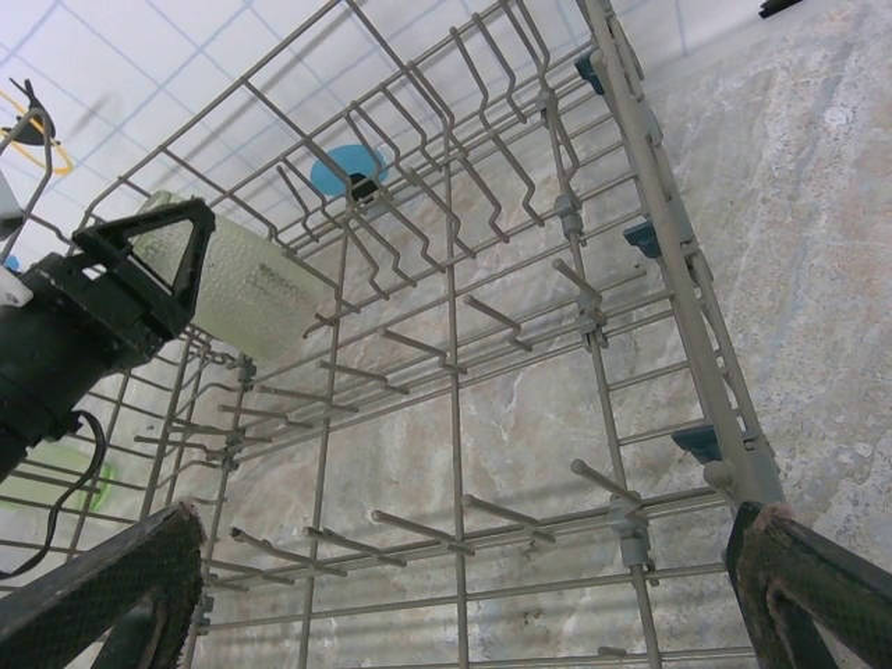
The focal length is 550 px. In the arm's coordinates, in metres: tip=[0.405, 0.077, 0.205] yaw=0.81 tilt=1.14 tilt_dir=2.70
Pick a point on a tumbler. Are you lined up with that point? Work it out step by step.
Tumbler: at (254, 286)
Where the gripper would land if lowered straight down: (722, 629)
Gap right in the image ≈ -0.204 m
Gap up in the image ≈ 0.194 m
Image right, in the arm's axes = (cos(yaw), sin(yaw)) = (cos(0.81), sin(0.81)) = (0.689, 0.724)
Image up, in the arm's axes = (-sin(yaw), cos(yaw)) = (-0.724, 0.689)
Move = gap right * image right + gap up * image up = -0.204 * (0.689, 0.724) + 0.194 * (-0.724, 0.689) = (-0.281, -0.014) m
New position = tip + move = (0.405, 0.077) + (-0.281, -0.014) = (0.124, 0.063) m
Length of the move = sqrt((-0.281)^2 + (-0.014)^2) = 0.281 m
Lined up (within 0.02 m)? 0.281 >= 0.02, so no
